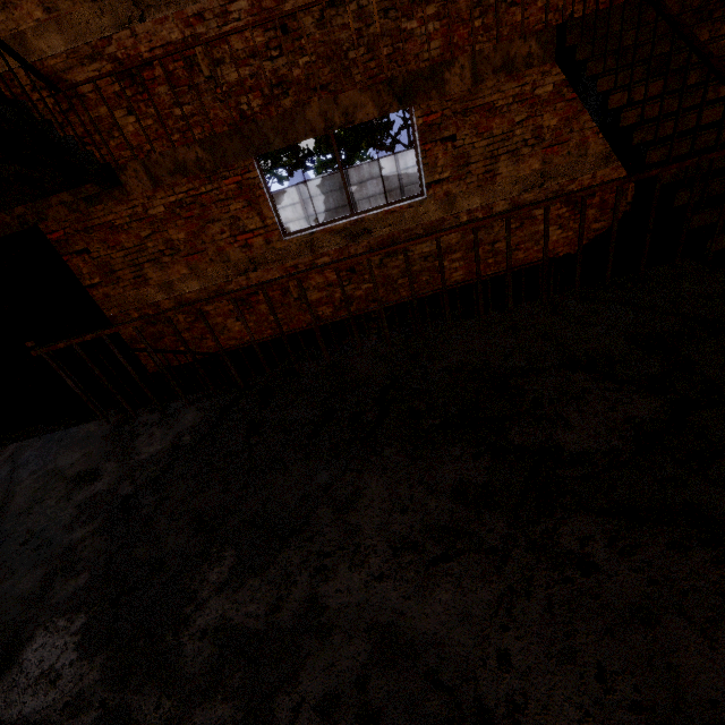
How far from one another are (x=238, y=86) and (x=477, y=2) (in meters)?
3.48

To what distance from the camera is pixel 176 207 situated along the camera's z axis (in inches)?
235

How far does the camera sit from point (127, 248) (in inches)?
246

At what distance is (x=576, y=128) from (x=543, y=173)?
2.47 ft

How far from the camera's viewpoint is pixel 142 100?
5164 mm

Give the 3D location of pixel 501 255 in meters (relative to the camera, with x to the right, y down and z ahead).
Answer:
(2.67, -2.06, 6.98)

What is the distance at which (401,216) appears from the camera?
21.0 ft

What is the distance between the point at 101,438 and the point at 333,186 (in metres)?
20.7

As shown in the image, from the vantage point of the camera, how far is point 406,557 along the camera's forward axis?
1.63 m

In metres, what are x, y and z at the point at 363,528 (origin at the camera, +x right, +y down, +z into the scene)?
(0.00, 0.82, 1.79)

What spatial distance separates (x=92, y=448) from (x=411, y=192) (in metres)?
21.9

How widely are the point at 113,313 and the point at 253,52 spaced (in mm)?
4993

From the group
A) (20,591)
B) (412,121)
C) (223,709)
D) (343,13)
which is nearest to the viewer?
(223,709)

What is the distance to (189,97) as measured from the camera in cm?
520

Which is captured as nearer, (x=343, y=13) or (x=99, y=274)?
(x=343, y=13)

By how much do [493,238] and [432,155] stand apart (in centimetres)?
189

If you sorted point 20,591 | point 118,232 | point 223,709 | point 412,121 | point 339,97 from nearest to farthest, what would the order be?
1. point 223,709
2. point 20,591
3. point 339,97
4. point 412,121
5. point 118,232

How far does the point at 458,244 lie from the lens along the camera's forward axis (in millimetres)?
6777

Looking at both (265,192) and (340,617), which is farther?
(265,192)

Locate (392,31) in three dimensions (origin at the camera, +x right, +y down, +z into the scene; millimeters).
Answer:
(415, -4585, 5016)

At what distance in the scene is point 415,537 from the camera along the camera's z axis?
5.55 ft

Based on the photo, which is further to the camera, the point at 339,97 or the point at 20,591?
the point at 339,97

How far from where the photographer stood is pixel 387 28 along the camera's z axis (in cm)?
500
